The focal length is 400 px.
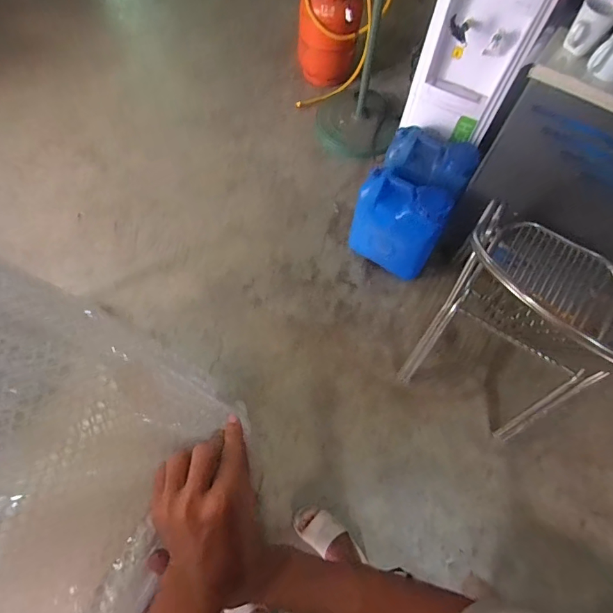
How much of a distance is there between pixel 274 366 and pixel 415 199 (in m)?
0.828

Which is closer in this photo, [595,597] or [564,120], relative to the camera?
[564,120]

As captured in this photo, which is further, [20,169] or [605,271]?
[20,169]

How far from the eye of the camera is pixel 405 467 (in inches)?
57.22

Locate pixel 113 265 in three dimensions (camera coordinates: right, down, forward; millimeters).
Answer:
(-864, -185, 1794)

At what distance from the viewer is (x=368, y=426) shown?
1.496 metres

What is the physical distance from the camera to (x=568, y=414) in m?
1.511

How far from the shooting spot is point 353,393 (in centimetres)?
154.7

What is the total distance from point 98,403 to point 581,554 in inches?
63.76

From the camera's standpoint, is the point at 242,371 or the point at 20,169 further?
the point at 20,169

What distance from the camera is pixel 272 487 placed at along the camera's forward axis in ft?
4.644

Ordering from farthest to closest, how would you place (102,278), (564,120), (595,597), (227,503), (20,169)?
1. (20,169)
2. (102,278)
3. (595,597)
4. (564,120)
5. (227,503)

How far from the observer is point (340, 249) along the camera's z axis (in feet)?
6.137

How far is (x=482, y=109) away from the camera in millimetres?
1495

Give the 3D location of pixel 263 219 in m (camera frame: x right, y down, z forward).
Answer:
(-0.201, -0.411, 1.905)

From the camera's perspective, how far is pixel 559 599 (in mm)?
1279

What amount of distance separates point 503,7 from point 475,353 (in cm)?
119.4

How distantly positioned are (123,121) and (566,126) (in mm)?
2341

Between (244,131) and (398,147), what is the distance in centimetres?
101.1

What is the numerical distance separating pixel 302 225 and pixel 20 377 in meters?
1.639

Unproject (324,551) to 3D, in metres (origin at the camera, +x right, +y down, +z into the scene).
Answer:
(0.057, 0.788, 1.293)

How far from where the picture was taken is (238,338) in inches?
64.87

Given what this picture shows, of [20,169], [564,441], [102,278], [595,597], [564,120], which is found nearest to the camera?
[564,120]
